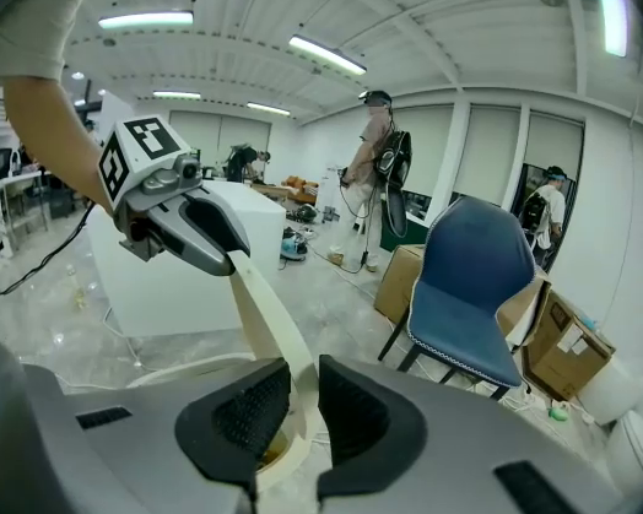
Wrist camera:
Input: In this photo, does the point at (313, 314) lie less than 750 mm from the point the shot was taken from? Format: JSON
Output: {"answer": false}
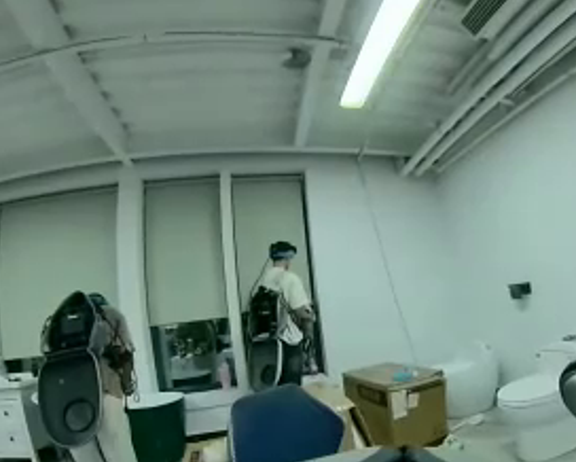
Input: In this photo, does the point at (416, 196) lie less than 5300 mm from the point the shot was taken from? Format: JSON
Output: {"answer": true}
